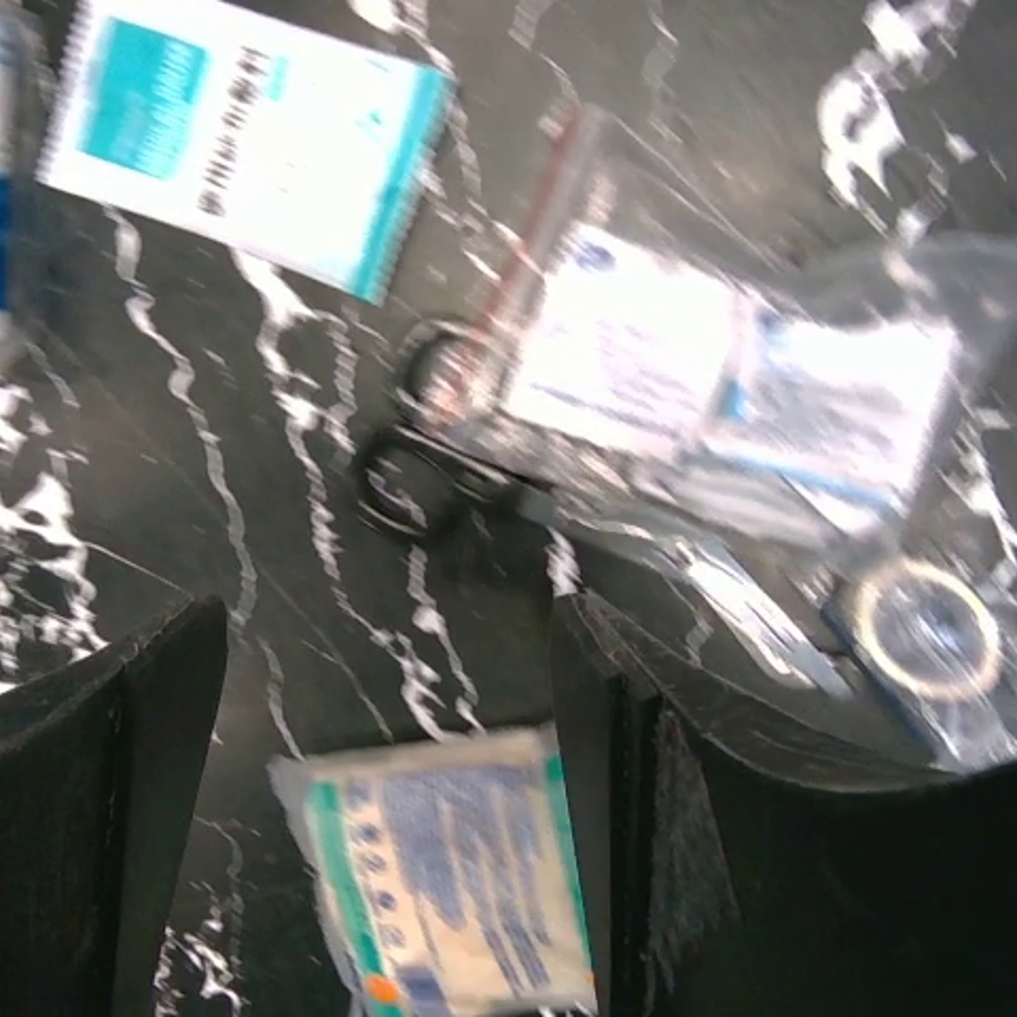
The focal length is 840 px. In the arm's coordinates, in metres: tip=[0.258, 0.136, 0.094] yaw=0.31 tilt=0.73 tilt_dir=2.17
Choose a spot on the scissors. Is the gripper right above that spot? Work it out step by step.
Scissors: at (494, 484)
Going straight down, the gripper lands at: (468, 524)
Error right in the picture ≈ 0.008 m
Error up in the picture ≈ 0.012 m
Picture right, in the arm's axes = (cos(yaw), sin(yaw)) = (cos(0.31), sin(0.31)) = (0.952, 0.305)
Picture up, in the arm's axes = (-sin(yaw), cos(yaw)) = (-0.305, 0.952)
Move = error right · picture right + error up · picture up = 0.008 · (0.952, 0.305) + 0.012 · (-0.305, 0.952) = (0.004, 0.014) m
Goal = tip + move = (0.258, 0.136) + (0.004, 0.014) = (0.262, 0.150) m
Length of the move = √(0.004² + 0.014²) = 0.015 m
Lined up (within 0.02 m)? 0.015 < 0.02, so yes
